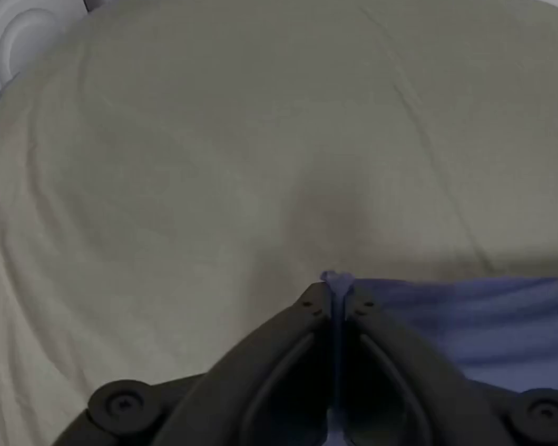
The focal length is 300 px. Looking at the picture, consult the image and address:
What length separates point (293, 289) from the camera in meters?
0.181

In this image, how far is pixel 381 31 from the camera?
12.82 inches

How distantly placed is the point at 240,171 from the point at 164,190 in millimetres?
65

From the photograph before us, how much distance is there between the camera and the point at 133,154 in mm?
263

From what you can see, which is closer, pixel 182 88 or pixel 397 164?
pixel 397 164

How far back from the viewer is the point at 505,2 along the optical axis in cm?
38.7

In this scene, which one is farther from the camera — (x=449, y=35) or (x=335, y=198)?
(x=449, y=35)

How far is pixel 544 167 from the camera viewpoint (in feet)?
0.602

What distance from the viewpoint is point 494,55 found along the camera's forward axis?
273 millimetres

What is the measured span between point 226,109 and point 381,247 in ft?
0.630

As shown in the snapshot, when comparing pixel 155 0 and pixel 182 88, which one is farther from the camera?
pixel 155 0

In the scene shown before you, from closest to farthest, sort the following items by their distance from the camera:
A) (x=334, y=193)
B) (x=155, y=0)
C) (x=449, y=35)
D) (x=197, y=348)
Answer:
(x=197, y=348), (x=334, y=193), (x=449, y=35), (x=155, y=0)

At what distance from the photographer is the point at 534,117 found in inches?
8.32

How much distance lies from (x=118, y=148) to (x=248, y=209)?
16.4cm

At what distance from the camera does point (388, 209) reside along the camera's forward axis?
19.5 centimetres

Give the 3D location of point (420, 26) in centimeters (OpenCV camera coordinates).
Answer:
(19.6, -28.0, 32.7)

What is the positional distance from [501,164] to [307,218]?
6.55 inches

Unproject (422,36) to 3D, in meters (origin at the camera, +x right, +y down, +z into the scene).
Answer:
(0.185, -0.246, 0.309)

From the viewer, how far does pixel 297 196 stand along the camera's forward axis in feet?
0.697

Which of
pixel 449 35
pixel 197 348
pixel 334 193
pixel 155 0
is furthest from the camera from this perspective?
pixel 155 0

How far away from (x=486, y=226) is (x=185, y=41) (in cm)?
44.2

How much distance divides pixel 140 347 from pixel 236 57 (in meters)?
0.319

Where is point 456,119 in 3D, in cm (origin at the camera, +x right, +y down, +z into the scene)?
(15.9, -9.0, 22.5)
